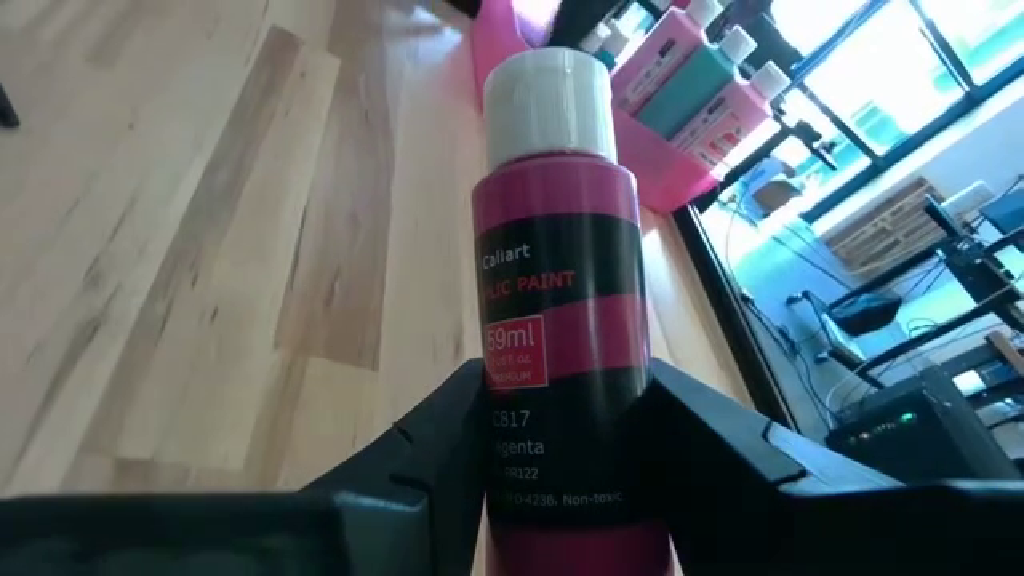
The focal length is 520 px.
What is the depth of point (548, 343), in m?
0.084
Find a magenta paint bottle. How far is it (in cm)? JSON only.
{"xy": [556, 218], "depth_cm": 8.7}
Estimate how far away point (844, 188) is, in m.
4.063
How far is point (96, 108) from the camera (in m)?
0.213
